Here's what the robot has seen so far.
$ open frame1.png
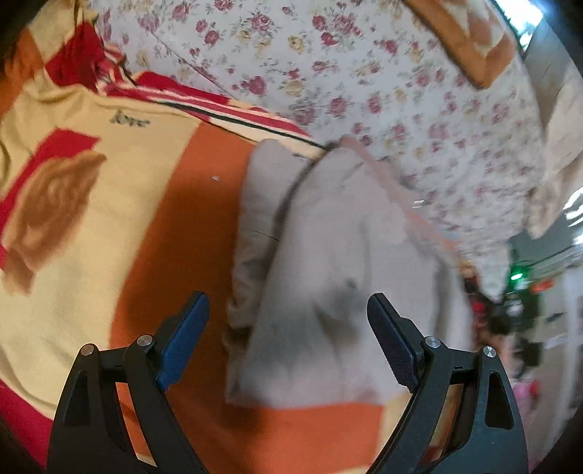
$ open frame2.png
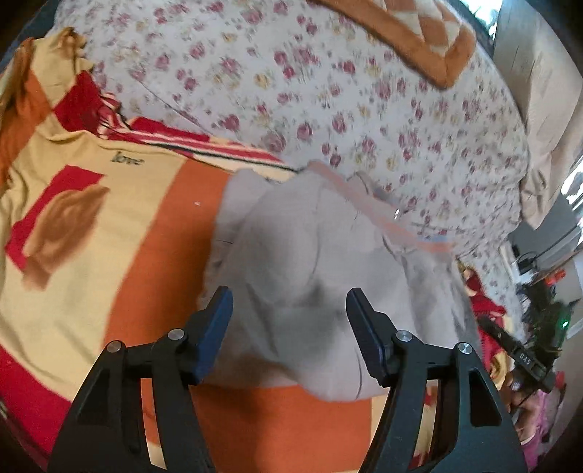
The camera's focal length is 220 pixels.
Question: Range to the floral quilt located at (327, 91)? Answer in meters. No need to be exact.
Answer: About 0.30 metres.

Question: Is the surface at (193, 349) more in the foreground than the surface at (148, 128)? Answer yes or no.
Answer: yes

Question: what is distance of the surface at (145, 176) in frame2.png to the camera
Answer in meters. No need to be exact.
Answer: Looks like 0.22 metres.

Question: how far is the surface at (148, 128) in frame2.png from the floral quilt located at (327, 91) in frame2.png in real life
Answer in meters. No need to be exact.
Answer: Best guess: 0.28 metres.

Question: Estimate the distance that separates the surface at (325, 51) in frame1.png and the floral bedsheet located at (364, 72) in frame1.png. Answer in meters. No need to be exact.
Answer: roughly 0.06 metres

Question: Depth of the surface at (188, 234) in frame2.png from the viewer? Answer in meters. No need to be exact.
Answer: 0.20 metres or so.

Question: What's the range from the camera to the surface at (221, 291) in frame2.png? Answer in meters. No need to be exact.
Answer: Close to 0.10 metres.

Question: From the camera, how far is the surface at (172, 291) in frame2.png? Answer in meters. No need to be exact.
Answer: Roughly 0.16 metres from the viewpoint.

